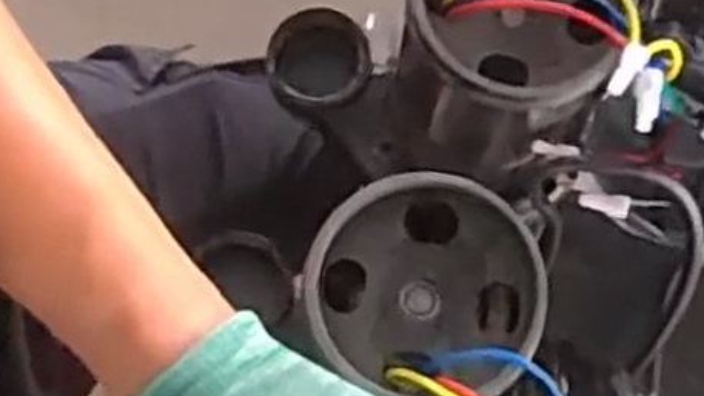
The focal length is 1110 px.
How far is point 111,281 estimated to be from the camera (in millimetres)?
338

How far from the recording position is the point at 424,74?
0.606m

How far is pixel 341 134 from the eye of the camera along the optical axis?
59.8cm

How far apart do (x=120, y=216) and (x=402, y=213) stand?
0.129 m

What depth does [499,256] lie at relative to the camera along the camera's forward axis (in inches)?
17.39

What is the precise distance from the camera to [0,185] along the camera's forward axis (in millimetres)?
341

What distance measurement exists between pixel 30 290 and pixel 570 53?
236mm

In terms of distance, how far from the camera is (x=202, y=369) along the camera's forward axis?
0.337 meters

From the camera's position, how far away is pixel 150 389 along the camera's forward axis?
0.339m

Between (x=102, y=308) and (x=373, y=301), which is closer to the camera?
(x=102, y=308)

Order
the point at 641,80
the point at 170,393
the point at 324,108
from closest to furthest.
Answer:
the point at 170,393 → the point at 641,80 → the point at 324,108

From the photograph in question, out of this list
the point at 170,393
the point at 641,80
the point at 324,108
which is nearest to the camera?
the point at 170,393

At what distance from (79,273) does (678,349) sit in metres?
0.370

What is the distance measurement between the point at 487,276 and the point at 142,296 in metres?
0.156

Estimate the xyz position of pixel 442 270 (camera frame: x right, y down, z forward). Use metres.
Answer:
(0.036, 0.029, 0.442)

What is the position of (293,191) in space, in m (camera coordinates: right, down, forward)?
(-0.032, -0.003, 0.613)

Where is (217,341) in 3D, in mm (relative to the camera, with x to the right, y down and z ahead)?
(-42, 44, 345)

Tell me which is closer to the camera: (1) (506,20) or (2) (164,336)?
(2) (164,336)

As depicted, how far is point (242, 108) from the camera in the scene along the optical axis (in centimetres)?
64.2

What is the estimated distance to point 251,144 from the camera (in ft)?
2.062

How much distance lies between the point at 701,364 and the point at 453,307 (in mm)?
222

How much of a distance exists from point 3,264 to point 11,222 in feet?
0.068

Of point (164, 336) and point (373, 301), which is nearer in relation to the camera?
point (164, 336)
